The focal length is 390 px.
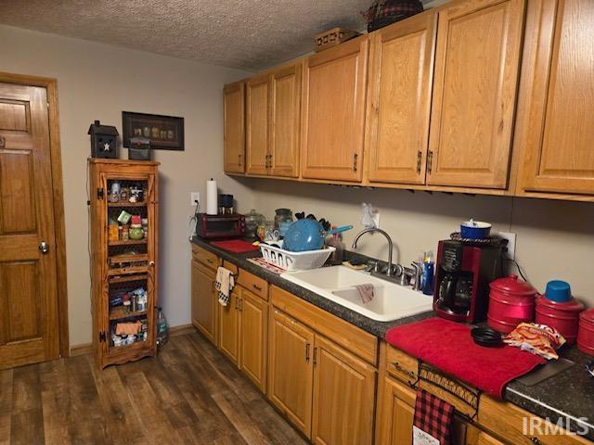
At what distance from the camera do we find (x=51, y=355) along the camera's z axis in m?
3.02

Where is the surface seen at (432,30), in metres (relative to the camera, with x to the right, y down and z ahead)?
(0.59, -0.84, 1.69)

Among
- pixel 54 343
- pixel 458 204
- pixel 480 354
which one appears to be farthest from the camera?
pixel 54 343

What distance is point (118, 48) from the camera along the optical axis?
3031mm

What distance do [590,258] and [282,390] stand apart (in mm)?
1676

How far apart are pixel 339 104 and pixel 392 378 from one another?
147 centimetres

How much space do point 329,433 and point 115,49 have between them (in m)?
3.07

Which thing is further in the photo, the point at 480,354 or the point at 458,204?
the point at 458,204

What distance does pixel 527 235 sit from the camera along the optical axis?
5.62 ft

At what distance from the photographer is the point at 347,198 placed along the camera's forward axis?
274cm

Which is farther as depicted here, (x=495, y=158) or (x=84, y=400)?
(x=84, y=400)

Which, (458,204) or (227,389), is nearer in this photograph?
(458,204)

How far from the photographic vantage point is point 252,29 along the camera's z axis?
2.56m

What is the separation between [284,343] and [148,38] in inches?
92.3

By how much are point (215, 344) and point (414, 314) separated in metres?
1.90

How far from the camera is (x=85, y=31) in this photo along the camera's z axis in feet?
8.86

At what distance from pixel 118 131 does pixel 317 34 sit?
175cm

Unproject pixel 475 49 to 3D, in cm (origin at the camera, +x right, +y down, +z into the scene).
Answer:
(71, -69, 154)

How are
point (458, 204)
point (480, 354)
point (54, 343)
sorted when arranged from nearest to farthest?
point (480, 354)
point (458, 204)
point (54, 343)

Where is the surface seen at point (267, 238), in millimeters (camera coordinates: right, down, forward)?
(-215, 119, 2846)

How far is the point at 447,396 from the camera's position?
1.33m

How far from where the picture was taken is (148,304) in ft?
9.82

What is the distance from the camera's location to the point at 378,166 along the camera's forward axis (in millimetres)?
2010
